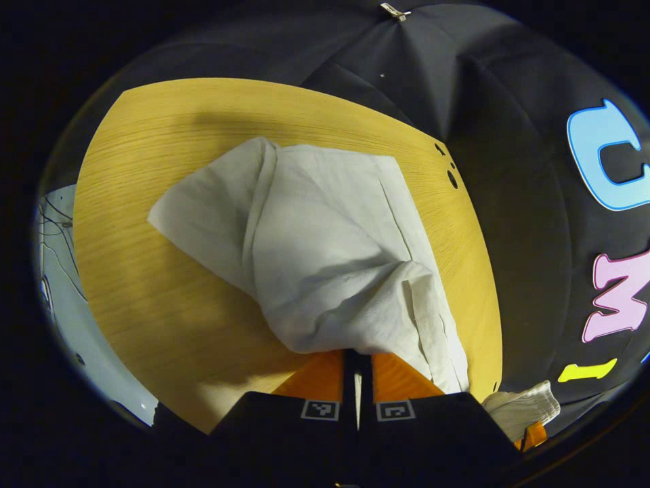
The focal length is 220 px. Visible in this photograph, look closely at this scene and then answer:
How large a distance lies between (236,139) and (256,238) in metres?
0.088

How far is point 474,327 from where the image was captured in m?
0.345

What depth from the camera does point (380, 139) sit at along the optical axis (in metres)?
0.257

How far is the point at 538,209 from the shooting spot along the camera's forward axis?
343 millimetres

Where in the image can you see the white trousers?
(325, 251)

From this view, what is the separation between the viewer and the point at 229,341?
104 millimetres

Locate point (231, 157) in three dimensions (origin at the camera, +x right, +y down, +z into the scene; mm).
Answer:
(-61, -61, 119)

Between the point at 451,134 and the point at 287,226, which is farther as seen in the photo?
the point at 451,134

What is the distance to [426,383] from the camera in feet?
0.228

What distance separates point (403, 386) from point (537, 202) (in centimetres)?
59.8

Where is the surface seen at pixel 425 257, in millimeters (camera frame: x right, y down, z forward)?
(119, 19, 238)

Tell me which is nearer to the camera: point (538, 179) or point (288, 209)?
point (288, 209)

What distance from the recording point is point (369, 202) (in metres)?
0.196

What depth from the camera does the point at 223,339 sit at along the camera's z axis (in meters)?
0.102

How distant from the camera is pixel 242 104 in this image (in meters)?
0.138

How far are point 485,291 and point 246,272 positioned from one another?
58.7 cm

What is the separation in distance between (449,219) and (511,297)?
474 millimetres

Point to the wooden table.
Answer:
[149,285]

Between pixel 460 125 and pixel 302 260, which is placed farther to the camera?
pixel 460 125
